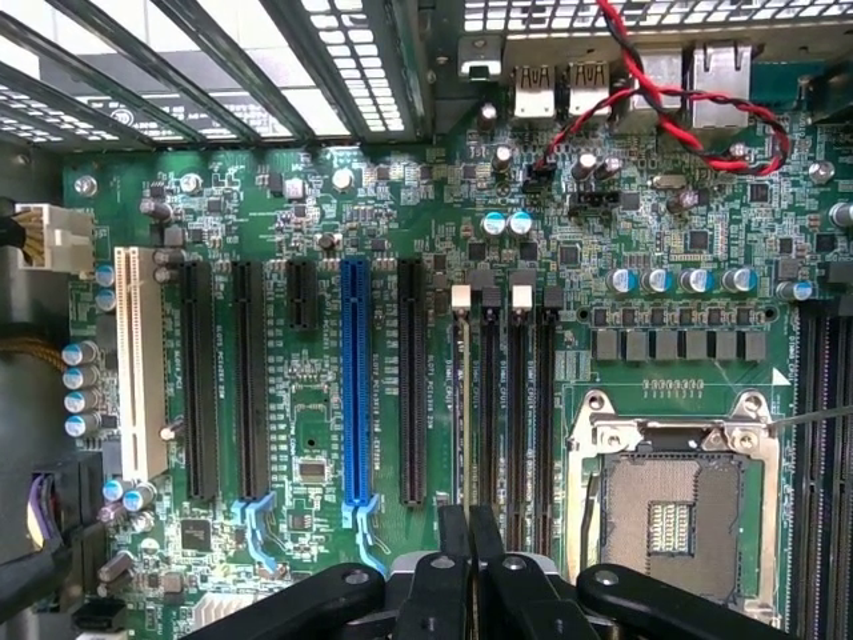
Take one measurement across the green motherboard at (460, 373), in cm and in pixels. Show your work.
True size ≈ 23.6 cm
Edges: (163, 380), (798, 366)
Size in pixels = sqrt((798 - 163)^2 + (380 - 366)^2) = 635 px
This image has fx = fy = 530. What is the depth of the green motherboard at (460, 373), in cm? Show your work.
Depth = focal length * true size / size in pixels = 530 * 23.6 / 635 = 19.7 cm
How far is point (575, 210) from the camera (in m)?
0.189
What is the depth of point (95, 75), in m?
0.139
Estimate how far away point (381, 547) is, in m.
0.201
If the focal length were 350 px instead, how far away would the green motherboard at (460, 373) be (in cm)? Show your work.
Depth = focal length * true size / size in pixels = 350 * 23.6 / 635 = 13.0 cm
